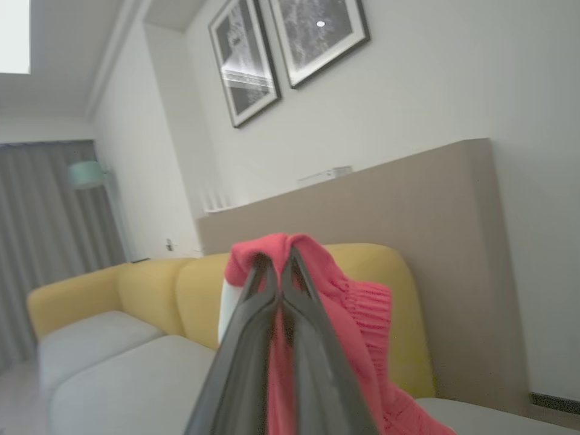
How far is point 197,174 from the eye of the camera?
74.66 inches

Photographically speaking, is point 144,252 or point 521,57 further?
point 144,252

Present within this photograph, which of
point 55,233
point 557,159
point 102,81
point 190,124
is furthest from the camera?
point 55,233

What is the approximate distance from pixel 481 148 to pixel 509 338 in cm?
54.8

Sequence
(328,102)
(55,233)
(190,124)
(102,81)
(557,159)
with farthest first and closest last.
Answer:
(55,233) → (102,81) → (190,124) → (328,102) → (557,159)

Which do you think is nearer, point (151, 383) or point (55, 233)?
point (151, 383)

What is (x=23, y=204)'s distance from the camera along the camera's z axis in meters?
2.700

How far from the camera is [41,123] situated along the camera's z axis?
2.854 m

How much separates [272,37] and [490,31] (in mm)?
936

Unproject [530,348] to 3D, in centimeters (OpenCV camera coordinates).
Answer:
(77.3, 42.2, 93.4)

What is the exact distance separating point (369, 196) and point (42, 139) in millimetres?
3410

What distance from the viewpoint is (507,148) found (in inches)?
35.76

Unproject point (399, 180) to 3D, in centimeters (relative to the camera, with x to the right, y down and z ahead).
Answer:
(32.0, -10.6, 88.2)

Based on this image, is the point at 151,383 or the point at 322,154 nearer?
the point at 151,383

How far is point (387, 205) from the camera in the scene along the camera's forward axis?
0.923 m

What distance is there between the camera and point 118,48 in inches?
84.27

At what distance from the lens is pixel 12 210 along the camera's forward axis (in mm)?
2632

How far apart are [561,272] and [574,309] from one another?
116mm

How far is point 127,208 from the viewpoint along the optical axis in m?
2.755

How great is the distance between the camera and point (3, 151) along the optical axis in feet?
8.698

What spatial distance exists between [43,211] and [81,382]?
8.238 ft

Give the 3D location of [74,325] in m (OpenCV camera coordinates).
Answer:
(-1.526, 0.762, 1.955)

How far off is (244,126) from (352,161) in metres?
0.763
